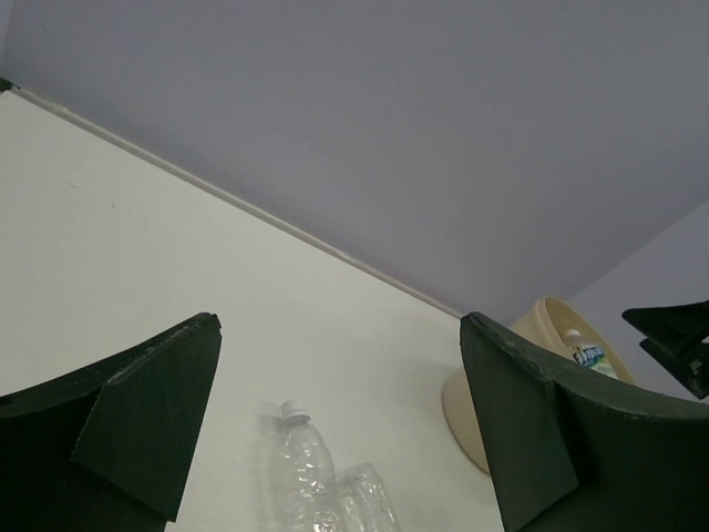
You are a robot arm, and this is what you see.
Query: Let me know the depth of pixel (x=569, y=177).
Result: 33.3 inches
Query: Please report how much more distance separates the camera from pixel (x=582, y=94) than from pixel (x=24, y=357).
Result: 13.4 inches
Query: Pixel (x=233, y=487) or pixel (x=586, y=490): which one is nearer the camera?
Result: Pixel (x=586, y=490)
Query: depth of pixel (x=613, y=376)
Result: 28.5 inches
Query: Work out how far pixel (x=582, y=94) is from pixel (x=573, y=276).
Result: 17.8 inches
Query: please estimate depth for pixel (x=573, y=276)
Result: 40.7 inches
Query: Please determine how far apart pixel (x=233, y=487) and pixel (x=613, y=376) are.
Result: 24.8 inches
